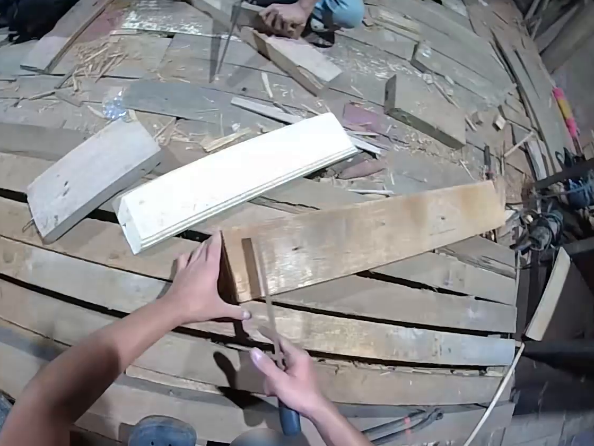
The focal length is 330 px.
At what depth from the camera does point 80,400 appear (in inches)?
9.05

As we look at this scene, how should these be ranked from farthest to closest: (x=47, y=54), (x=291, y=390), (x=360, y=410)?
(x=47, y=54) > (x=360, y=410) > (x=291, y=390)

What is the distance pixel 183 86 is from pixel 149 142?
322 millimetres

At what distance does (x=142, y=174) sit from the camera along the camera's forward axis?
1.723ft

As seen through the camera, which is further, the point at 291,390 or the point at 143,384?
the point at 143,384

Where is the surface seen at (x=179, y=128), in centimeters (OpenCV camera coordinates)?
(-26.7, -22.5, 70.7)

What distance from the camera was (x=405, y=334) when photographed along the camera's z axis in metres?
0.616

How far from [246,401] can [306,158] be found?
1.574 ft

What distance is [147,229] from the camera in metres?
0.486

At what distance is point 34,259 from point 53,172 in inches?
6.40

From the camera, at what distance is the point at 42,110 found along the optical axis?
59.6cm

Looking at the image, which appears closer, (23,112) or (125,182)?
(125,182)

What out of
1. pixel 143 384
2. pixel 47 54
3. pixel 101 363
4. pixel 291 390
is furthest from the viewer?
pixel 47 54

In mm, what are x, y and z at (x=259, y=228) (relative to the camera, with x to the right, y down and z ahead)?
(-58, 8, 503)

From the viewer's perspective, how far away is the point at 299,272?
0.507m

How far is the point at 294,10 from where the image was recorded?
729 millimetres

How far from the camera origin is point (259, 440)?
457 millimetres

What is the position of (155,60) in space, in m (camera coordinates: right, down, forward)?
(-0.358, -0.443, 0.735)

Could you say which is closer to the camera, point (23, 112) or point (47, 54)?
point (23, 112)

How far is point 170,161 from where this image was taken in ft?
1.809

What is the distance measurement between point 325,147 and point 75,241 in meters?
0.501

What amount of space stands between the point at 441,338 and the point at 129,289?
64.4 cm

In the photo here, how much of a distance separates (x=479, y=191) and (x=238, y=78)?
65.7 centimetres
